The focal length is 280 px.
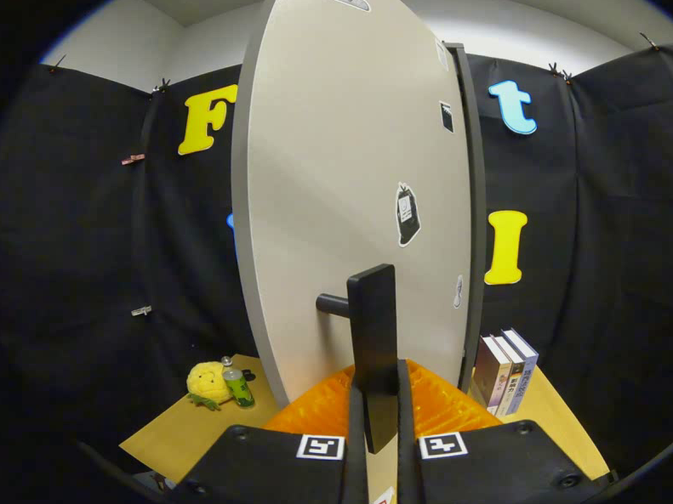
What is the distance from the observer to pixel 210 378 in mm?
688

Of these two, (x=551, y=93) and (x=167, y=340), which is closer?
(x=551, y=93)

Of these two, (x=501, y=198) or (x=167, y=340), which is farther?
(x=167, y=340)

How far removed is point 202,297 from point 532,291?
127.3 centimetres

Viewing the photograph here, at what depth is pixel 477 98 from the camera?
0.76 metres

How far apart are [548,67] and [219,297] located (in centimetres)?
178.7

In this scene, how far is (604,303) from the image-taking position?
2.097 ft

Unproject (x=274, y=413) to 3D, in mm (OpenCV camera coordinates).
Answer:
(-202, 531, 668)

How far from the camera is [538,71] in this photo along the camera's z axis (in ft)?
2.27

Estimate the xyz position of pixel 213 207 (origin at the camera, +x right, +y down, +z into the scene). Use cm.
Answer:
(-46.4, -18.2, 95.8)

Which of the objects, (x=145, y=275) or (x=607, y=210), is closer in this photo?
(x=607, y=210)

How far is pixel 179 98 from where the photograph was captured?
0.92m

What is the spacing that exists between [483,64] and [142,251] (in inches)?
63.49

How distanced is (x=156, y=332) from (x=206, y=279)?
42.5 cm

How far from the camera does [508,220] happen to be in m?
0.84

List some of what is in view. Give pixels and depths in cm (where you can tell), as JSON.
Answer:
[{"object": "plush toy", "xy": [206, 383], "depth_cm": 67.0}, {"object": "upright bar handle", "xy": [373, 336]}, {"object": "table", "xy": [172, 438]}, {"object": "door", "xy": [342, 184]}]

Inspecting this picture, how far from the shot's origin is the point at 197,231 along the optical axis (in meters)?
0.97

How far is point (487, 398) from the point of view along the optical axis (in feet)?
1.79
